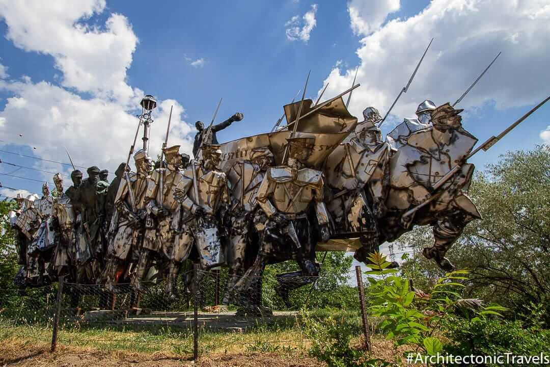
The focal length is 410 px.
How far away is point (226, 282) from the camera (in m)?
7.54

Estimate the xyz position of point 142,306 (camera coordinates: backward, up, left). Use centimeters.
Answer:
(-1202, -359, 389)

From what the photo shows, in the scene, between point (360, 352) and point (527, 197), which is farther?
point (527, 197)

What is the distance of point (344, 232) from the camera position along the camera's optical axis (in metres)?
7.35

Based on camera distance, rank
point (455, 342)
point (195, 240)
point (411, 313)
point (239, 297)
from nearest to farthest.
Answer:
point (411, 313)
point (455, 342)
point (239, 297)
point (195, 240)

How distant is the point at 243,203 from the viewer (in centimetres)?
816

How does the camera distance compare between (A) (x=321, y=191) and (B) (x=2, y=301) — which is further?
(B) (x=2, y=301)

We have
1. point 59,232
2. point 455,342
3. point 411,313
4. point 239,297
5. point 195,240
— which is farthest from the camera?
point 59,232

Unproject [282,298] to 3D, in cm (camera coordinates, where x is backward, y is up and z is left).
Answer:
(-716, -202, -13)

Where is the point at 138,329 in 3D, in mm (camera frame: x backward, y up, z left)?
(-7262, -2585, 2423)

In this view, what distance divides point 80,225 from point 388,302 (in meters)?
9.85

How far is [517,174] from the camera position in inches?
496

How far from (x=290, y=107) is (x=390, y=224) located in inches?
117

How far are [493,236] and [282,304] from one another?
694cm

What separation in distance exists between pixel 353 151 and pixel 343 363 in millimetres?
5091

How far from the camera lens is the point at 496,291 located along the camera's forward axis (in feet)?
34.2

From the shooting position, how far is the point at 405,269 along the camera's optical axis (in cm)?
547

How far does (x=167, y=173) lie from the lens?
925 centimetres

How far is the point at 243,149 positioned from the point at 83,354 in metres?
4.98

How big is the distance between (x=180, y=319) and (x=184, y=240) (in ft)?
5.12

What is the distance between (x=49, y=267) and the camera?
444 inches

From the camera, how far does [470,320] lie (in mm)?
2854

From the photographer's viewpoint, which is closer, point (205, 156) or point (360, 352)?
point (360, 352)
